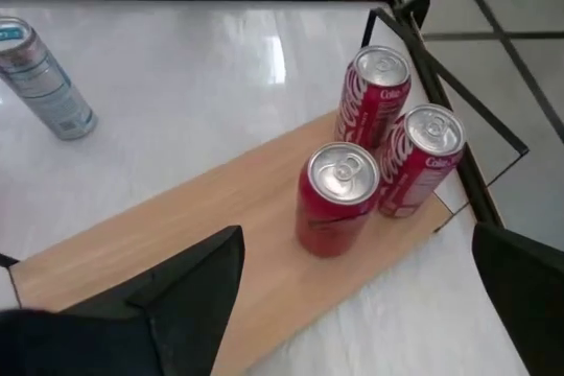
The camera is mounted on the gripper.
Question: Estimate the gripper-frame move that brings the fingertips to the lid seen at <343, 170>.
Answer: Right: 0.1 inches; down: 0.8 inches; forward: 5.8 inches.

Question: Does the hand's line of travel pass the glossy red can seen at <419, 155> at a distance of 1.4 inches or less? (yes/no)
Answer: No.

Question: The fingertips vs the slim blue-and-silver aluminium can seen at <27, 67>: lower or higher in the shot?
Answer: Lower.

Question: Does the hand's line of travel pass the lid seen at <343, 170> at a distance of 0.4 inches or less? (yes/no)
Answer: No.

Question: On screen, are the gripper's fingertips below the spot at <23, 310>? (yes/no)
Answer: No.

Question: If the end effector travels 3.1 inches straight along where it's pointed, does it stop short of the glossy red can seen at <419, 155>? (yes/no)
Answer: Yes.

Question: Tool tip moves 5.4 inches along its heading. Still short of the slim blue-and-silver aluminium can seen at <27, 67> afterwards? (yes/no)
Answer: Yes.

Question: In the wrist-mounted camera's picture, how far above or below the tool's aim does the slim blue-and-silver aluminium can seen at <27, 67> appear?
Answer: Up: 2.0 inches.

